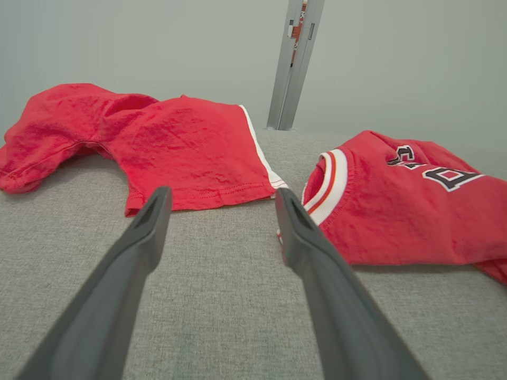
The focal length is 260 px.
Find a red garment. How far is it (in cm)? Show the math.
Position in the image: (179, 141)
Edge pixels: (5, 137), (271, 169)
Size in the image = √((271 − 5)² + (169 − 137)²) = 268 px
Actual size ≈ 28.4 cm
Distance = focal length × actual size ÷ size in the image = 260 × 28.4 ÷ 268 = 27.6 cm
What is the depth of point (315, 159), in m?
0.336
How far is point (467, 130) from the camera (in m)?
0.703
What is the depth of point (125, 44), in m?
0.614
